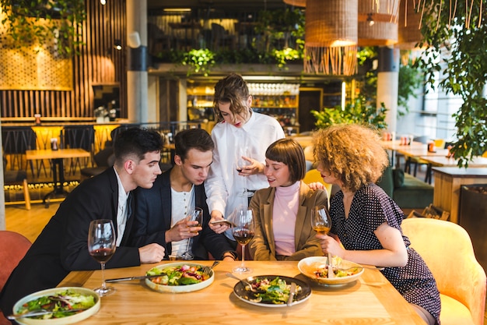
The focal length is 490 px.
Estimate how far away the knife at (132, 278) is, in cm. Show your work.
Edges: (105, 281), (165, 275)
Actual size parallel to the image plane: about 25.5 cm
Size in the image = sqrt((165 - 105)^2 + (281 - 275)^2) = 60 px
Depth = focal length * actual size / size in the image = 490 * 25.5 / 60 = 208.2 cm
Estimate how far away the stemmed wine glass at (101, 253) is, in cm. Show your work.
Edges: (101, 219), (101, 296)
Actual size parallel to the image plane: about 29.8 cm
Size in the image = 296 - 219 = 77 px
Depth = focal length * actual size / size in the image = 490 * 29.8 / 77 = 189.6 cm
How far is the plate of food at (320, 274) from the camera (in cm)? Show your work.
Edges: (297, 264), (363, 272)
Actual size parallel to the image plane: about 28.9 cm
Size in the image = sqrt((363 - 297)^2 + (272 - 264)^2) = 66 px
Depth = focal length * actual size / size in the image = 490 * 28.9 / 66 = 214.6 cm
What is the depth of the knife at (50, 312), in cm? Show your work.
Edges: (7, 317), (84, 309)
Actual size parallel to the image plane: about 26.7 cm
Size in the image = sqrt((84 - 7)^2 + (317 - 309)^2) = 77 px
Depth = focal length * actual size / size in the image = 490 * 26.7 / 77 = 169.9 cm
